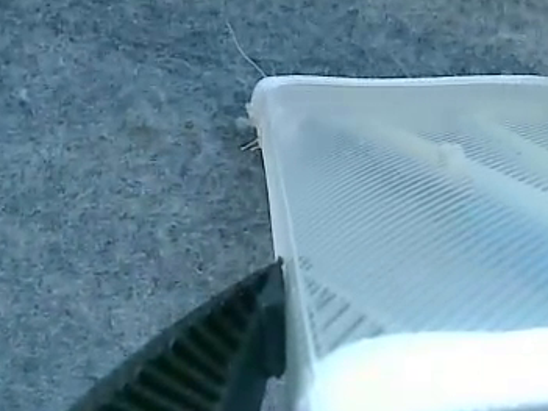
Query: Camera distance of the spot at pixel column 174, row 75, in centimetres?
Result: 28.9cm
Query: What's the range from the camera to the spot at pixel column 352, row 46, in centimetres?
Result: 28.3cm
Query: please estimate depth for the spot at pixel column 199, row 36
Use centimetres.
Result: 28.9cm
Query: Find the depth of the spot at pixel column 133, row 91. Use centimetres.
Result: 29.0cm
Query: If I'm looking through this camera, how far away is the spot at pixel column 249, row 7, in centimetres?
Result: 28.8cm
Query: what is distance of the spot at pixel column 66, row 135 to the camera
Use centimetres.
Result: 29.1cm
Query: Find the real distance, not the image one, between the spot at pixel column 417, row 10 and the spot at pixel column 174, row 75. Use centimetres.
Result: 10.3cm
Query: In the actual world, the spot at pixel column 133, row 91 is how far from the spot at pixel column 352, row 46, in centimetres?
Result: 9.1cm
